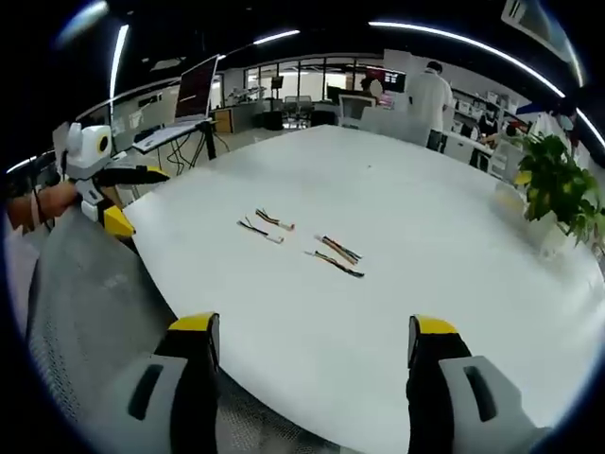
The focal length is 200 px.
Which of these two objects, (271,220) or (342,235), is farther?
(271,220)

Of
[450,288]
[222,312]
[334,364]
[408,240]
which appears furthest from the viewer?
[408,240]

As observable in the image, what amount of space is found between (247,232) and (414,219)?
321 millimetres

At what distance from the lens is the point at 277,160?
23.80 inches

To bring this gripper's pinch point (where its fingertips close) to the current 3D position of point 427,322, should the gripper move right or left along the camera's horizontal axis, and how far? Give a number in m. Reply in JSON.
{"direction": "right", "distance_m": 0.056}

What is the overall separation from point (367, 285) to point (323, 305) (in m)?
0.065

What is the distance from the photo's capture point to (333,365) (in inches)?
6.60

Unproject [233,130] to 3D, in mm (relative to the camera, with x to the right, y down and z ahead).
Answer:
(-1918, -2514, 4319)

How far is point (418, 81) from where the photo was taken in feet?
5.584

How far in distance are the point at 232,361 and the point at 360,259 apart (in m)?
0.218

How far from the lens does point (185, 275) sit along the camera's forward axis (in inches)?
9.77

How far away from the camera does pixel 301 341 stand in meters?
0.189

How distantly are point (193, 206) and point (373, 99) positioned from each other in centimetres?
216.9

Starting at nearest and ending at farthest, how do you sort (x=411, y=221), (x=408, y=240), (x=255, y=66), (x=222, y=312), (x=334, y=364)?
(x=334, y=364), (x=222, y=312), (x=408, y=240), (x=411, y=221), (x=255, y=66)

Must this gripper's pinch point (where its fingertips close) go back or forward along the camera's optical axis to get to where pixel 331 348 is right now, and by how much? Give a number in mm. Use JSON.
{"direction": "forward", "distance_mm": 55}

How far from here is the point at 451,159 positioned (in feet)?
2.658

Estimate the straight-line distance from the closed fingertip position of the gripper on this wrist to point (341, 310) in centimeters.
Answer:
10.3

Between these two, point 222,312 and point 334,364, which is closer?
point 334,364

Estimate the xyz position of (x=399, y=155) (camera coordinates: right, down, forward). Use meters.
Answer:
(0.366, -0.306, 0.712)

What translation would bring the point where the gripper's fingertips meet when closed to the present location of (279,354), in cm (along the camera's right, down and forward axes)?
(-4.2, 7.2, 4.9)

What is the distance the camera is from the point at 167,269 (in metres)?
0.253

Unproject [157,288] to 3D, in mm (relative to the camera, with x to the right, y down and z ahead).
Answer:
(-226, 87, 224)

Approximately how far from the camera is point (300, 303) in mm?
227

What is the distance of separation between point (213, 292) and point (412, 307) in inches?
10.16

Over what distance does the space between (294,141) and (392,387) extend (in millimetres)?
870

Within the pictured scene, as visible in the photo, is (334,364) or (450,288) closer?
(334,364)

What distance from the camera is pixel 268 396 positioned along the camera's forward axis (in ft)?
0.455
